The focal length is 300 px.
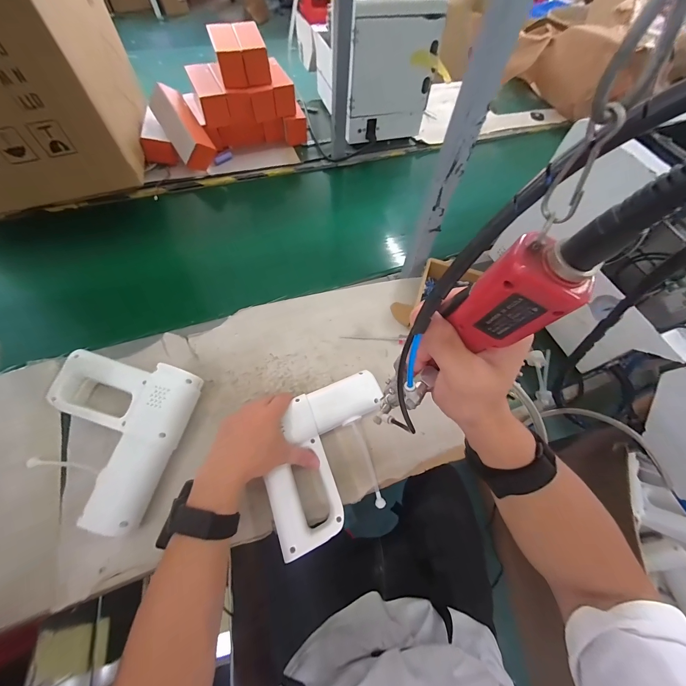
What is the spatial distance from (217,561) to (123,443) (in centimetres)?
20.5

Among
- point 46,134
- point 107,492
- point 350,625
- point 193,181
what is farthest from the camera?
point 193,181

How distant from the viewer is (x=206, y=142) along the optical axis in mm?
710

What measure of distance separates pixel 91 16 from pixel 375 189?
2.388 feet

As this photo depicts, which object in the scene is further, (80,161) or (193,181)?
(193,181)

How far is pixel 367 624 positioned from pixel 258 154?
1045mm

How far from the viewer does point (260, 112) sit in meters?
0.763

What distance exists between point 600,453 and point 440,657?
1.721ft

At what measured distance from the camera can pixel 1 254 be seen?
28.31 inches

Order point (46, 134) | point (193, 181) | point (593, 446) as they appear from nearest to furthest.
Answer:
point (46, 134) < point (593, 446) < point (193, 181)

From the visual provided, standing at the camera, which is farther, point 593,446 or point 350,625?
point 593,446

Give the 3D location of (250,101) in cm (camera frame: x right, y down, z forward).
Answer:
(-23.0, -59.7, 73.8)

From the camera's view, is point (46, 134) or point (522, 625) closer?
point (522, 625)

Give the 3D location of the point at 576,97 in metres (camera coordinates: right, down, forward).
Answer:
(0.703, -0.741, 0.894)

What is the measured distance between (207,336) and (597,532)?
0.558 meters

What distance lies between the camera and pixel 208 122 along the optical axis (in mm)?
729

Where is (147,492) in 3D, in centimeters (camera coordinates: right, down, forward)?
(-25.5, 19.5, 38.8)

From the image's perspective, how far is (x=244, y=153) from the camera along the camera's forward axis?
0.806 m

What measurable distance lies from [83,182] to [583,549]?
3.128 feet

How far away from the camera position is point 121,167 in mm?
612

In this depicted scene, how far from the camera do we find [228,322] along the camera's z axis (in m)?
0.535

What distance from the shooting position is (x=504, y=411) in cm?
21.7

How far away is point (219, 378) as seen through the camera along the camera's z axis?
490mm
